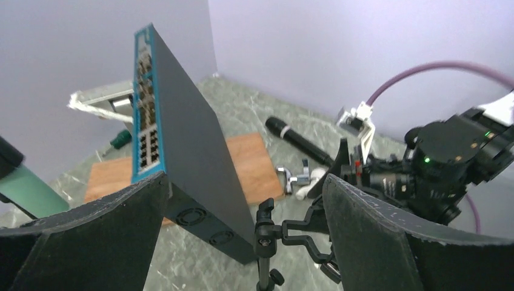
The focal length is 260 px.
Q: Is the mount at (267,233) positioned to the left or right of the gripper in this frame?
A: Right.
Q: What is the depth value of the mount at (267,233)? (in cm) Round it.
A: 21 cm.
